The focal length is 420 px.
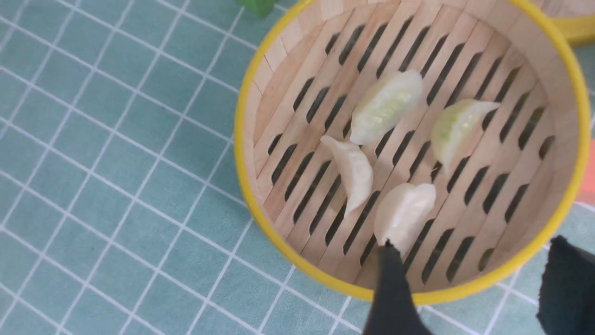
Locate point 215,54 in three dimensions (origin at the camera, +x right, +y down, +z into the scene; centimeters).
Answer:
(-7.8, -10.5, 36.5)

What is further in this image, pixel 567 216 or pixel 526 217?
pixel 567 216

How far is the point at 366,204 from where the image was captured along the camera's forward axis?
0.993 feet

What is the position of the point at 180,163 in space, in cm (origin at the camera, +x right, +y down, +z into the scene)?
(-10.6, -1.1, 35.5)

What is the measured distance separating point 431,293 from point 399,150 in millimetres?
104

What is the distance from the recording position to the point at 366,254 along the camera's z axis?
11.74 inches

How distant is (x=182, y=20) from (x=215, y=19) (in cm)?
3.0

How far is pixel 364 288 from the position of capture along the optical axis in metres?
0.29

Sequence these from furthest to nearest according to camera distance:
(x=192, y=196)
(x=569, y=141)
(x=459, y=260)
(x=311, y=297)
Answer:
(x=192, y=196)
(x=311, y=297)
(x=459, y=260)
(x=569, y=141)

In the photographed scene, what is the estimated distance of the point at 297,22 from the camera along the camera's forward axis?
290mm

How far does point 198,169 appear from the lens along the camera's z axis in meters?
0.35

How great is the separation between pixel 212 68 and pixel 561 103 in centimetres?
26.4

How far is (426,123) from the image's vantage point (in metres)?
0.30

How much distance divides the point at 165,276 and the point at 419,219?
0.20 meters

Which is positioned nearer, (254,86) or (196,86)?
(254,86)

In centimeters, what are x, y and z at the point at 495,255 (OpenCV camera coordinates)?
(12.5, 5.3, 28.0)

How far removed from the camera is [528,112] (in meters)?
0.29

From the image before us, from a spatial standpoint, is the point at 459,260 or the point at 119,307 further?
the point at 119,307

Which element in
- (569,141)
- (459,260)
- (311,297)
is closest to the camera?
(569,141)

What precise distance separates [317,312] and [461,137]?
166mm

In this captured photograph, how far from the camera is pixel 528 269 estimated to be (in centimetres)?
30.6

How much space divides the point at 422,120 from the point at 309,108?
0.08 metres

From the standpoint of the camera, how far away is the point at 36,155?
37.6 cm
